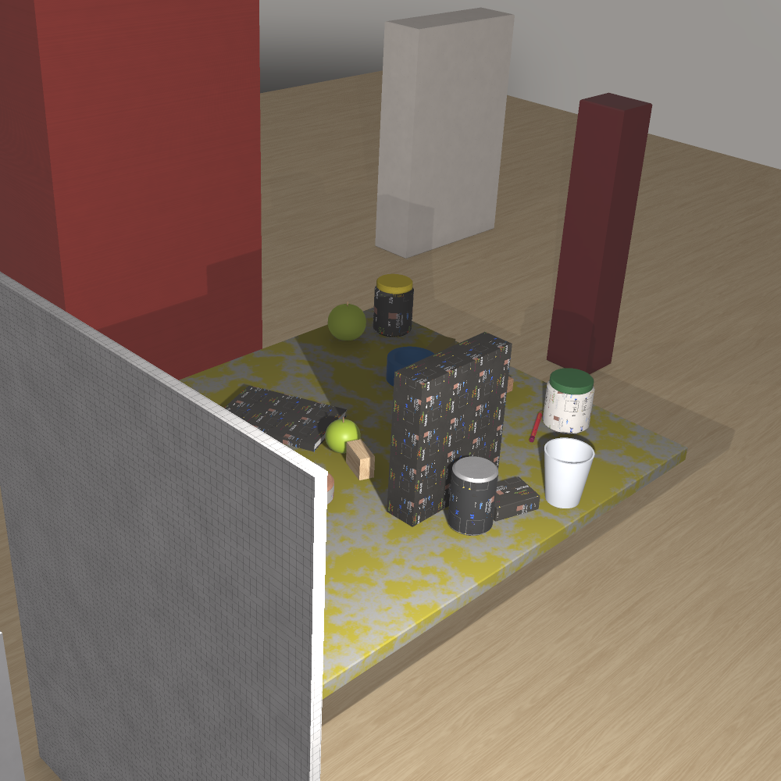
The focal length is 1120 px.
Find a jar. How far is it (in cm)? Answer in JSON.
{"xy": [393, 305], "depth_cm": 239.2}
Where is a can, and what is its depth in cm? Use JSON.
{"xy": [472, 495], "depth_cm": 176.6}
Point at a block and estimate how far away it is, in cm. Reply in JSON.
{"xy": [360, 459], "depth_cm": 191.4}
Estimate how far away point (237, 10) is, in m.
3.323
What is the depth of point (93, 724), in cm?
206.8
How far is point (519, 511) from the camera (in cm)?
186.3
